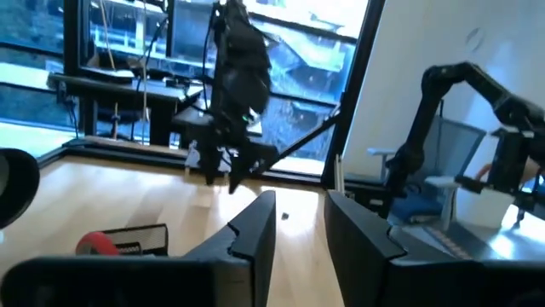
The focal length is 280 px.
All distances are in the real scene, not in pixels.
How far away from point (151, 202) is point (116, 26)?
2.680 meters

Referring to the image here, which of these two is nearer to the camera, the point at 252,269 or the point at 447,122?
the point at 252,269

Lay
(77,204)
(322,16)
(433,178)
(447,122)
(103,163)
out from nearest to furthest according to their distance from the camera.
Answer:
1. (77,204)
2. (103,163)
3. (433,178)
4. (447,122)
5. (322,16)

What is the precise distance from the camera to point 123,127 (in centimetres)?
247.4

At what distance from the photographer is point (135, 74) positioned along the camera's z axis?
126.1 centimetres

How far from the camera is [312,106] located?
330.6cm

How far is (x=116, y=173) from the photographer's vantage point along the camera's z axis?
26.89 inches

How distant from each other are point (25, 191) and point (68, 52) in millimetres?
876

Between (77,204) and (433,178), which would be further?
(433,178)

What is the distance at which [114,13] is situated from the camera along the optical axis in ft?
8.328

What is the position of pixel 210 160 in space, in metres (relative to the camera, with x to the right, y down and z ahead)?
(-0.120, 0.008, 0.515)

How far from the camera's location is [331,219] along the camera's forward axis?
10.0 centimetres

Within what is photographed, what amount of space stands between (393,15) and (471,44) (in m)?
0.852

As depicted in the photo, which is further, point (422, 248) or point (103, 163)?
point (103, 163)

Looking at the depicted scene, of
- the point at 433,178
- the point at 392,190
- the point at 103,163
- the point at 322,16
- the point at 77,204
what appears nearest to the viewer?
the point at 77,204

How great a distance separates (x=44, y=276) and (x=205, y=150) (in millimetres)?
482

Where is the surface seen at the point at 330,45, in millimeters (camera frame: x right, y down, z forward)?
(626, -1239, 3079)

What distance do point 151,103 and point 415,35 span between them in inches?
104.62

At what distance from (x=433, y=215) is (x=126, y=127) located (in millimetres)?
2667

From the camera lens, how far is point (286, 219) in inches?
25.20

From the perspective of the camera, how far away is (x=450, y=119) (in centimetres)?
238.9

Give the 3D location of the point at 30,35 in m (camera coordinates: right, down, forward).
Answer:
(-2.321, -1.146, 2.591)

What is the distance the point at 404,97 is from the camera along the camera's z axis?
2866mm
